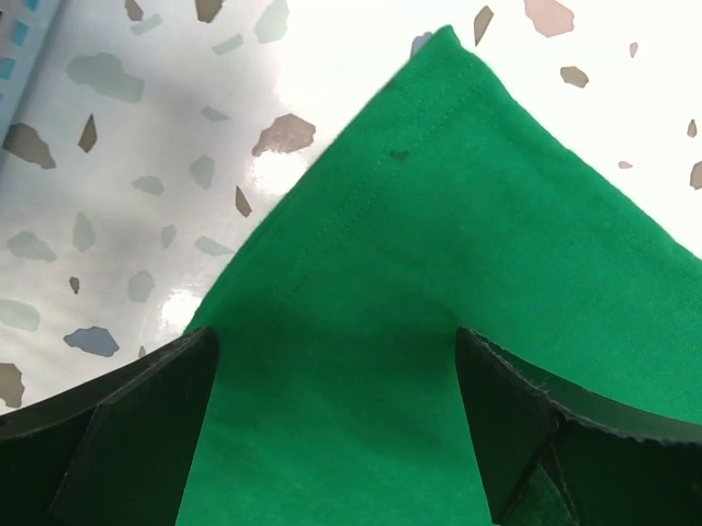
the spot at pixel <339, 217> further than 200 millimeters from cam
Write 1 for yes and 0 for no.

0

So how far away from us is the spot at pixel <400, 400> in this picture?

approximately 16.0 centimeters

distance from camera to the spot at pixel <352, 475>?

approximately 16.5 centimeters

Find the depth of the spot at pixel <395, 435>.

approximately 16.2 centimeters

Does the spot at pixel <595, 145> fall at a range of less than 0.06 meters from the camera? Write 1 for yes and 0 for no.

0

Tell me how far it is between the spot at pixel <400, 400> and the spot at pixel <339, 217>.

approximately 7.2 centimeters

